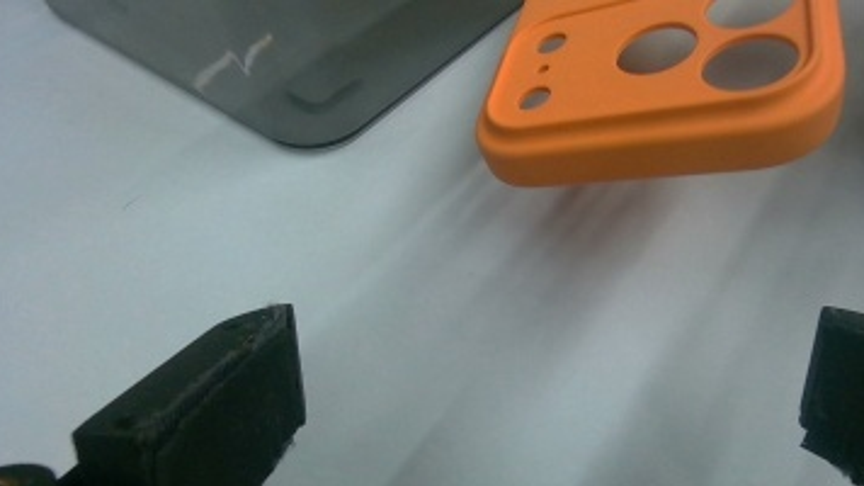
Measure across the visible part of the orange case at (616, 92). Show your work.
True size: about 6.9 cm
Edges: (489, 92), (840, 92)
Size in the image = 840 - 489 = 351 px
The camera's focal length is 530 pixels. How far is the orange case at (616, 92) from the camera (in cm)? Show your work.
Depth = focal length * true size / size in the image = 530 * 6.9 / 351 = 10.4 cm
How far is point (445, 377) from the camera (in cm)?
13.9
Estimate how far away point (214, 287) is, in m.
0.15
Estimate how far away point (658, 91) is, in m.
0.10
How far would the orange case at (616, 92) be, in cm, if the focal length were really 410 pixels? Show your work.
Depth = focal length * true size / size in the image = 410 * 6.9 / 351 = 8.1 cm
